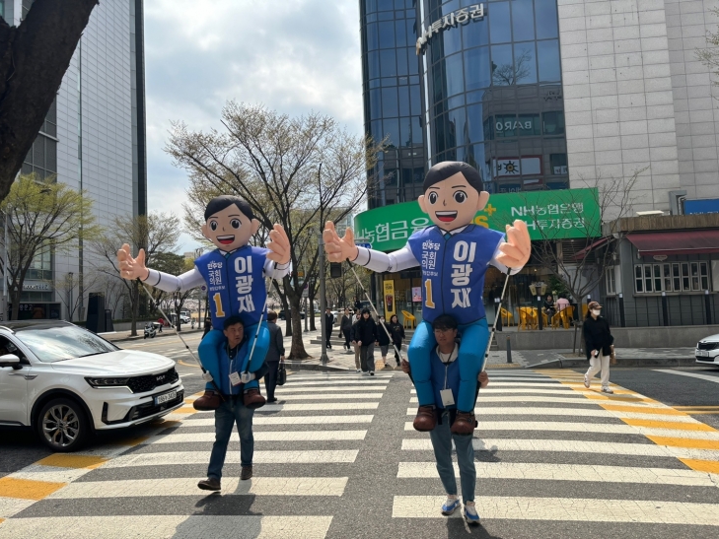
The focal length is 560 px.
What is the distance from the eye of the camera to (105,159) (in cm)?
5751

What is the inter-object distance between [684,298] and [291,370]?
14.7 meters

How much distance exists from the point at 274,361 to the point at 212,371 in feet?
16.6

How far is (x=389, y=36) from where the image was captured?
46158 mm

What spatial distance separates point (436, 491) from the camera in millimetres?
4989

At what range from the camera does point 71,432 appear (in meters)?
7.04

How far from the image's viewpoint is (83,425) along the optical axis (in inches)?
274

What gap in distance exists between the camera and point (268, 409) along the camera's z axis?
9.28m

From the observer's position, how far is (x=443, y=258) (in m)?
4.61

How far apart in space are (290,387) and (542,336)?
39.2 feet

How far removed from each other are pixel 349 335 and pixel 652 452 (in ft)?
61.0

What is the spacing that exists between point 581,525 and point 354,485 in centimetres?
201

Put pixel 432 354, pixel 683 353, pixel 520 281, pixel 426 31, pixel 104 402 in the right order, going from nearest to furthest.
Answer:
pixel 432 354 < pixel 104 402 < pixel 683 353 < pixel 520 281 < pixel 426 31

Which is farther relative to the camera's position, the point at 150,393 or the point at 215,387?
the point at 150,393

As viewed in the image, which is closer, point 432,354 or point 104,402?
point 432,354

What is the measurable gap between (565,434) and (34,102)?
262 inches

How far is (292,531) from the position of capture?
4.17m

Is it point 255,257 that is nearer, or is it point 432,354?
point 432,354

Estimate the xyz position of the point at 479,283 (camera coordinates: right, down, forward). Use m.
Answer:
(1.00, 0.11, 4.62)

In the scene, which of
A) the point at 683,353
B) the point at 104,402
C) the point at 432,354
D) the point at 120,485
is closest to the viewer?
the point at 432,354

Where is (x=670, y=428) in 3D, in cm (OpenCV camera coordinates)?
(413, 211, 739)

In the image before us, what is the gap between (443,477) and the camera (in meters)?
4.34

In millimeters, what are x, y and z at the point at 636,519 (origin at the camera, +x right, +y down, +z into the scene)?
(2124, 1920, 4260)
